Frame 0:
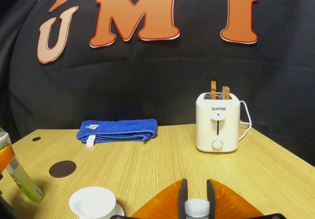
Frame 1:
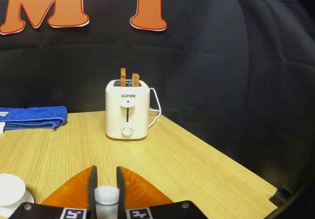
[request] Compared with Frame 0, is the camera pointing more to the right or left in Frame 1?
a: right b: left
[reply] a
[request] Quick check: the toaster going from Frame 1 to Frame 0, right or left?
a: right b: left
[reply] a
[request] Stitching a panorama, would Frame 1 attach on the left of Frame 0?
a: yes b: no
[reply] b
